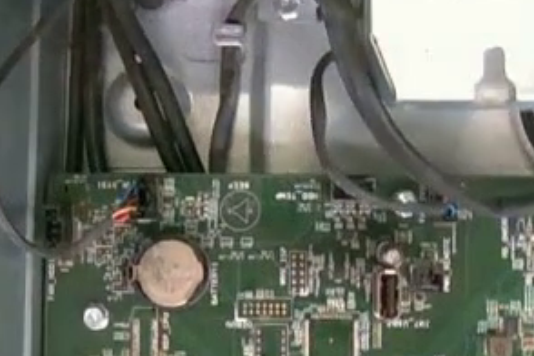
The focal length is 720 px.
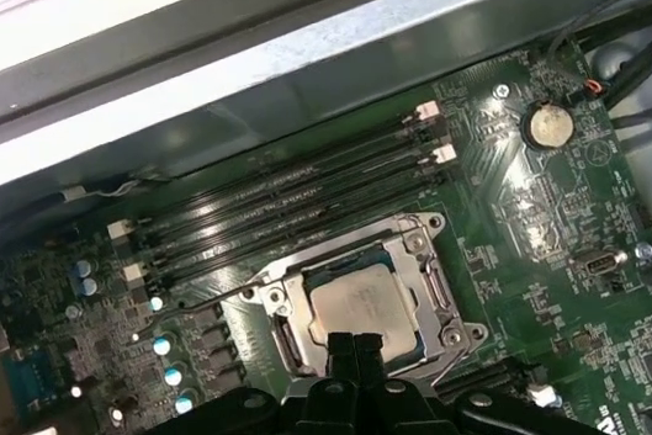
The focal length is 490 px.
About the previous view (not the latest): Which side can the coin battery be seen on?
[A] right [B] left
B
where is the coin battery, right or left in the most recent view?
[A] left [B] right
B
